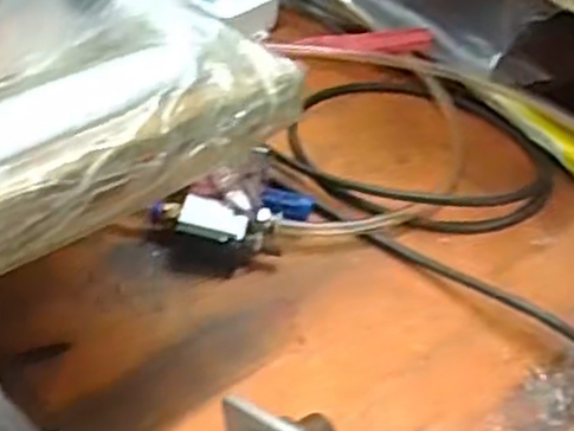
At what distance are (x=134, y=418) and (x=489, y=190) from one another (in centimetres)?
26.7

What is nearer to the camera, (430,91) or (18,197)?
(18,197)

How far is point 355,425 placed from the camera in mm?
374

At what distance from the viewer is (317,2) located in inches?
25.87

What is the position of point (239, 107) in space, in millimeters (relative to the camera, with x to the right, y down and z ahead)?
(-18, -40, 315)

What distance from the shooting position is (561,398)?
0.402 meters

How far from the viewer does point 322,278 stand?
44.0 cm

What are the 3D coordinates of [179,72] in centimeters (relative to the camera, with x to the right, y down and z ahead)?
(-3.9, -5.2, 30.6)

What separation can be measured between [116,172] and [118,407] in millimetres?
136

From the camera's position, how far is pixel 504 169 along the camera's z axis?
53.7 cm

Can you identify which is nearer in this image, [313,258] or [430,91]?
[313,258]

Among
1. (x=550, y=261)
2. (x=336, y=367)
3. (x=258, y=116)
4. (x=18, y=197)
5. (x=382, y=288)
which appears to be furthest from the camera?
(x=550, y=261)

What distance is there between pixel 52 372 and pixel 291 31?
36.4cm

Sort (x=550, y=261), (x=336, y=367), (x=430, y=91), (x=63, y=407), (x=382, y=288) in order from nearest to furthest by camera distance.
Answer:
(x=63, y=407) → (x=336, y=367) → (x=382, y=288) → (x=550, y=261) → (x=430, y=91)

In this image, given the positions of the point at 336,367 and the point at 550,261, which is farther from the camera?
the point at 550,261

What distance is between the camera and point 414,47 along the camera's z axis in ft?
1.956

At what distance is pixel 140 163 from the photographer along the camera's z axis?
0.283 metres

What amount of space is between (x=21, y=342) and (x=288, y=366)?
0.124m

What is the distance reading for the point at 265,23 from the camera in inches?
25.32

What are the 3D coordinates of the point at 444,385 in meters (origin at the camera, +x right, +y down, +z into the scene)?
(0.072, 0.078, 0.398)

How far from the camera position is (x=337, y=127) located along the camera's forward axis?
0.564 meters

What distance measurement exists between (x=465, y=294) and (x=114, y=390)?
0.615ft

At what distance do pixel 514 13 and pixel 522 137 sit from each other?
0.315ft
